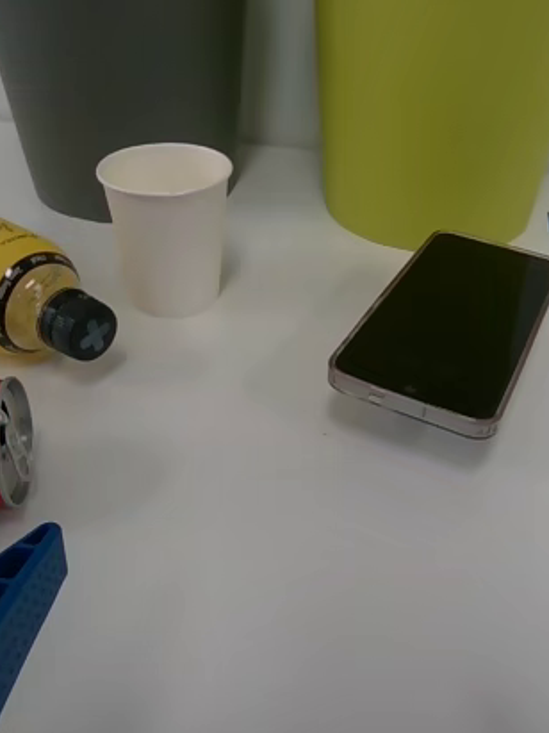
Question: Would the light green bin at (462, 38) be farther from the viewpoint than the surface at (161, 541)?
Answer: yes

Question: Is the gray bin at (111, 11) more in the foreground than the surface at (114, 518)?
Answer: no

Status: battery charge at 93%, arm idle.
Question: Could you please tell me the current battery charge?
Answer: The battery charge is 93%.

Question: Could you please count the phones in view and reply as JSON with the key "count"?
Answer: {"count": 1}

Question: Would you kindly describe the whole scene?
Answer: A white surface holds a white paper cup, a phone with a dark screen, a yellow bottle lying down and part of a metal can. Two large containers, one dark gray and one yellow-green, stand at the back. A blue gripper finger shows at the lower left.

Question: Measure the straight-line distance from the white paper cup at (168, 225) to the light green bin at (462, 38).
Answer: 197 mm

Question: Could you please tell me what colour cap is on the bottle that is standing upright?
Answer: The bottle is actually lying on its side, and its cap is black.

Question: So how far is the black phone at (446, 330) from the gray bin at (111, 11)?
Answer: 276 mm

